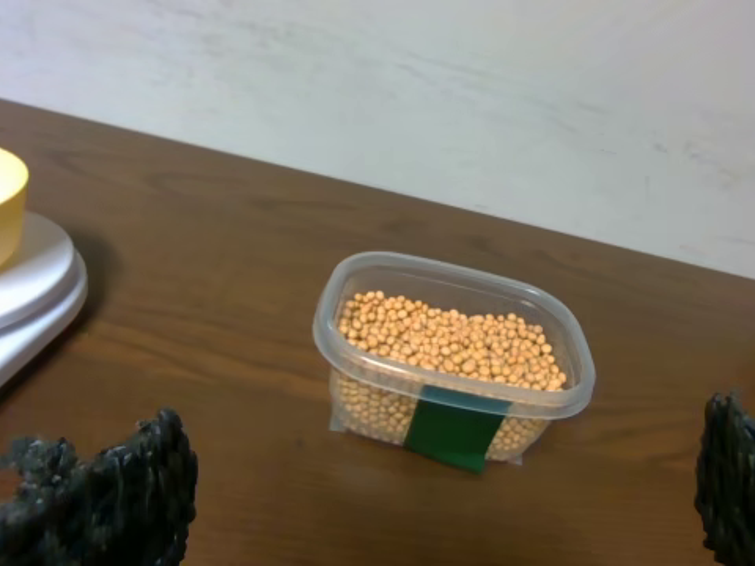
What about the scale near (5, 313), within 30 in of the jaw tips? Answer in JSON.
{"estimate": true}

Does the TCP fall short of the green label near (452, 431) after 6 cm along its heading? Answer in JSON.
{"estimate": true}

